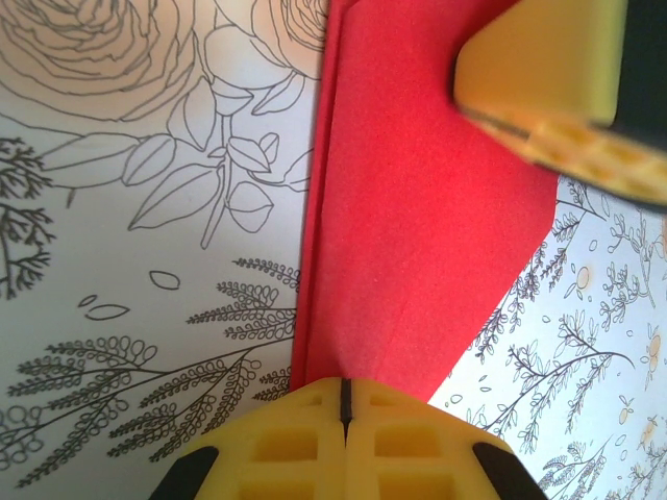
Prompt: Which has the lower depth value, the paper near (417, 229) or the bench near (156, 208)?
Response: the bench

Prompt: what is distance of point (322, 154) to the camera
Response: roughly 0.087m

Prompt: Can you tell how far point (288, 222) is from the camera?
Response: roughly 0.084m

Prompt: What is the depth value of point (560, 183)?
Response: roughly 0.141m

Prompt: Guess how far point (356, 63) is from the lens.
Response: roughly 0.086m

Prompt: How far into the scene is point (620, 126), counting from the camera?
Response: roughly 0.073m

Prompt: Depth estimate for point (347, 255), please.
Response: roughly 0.092m

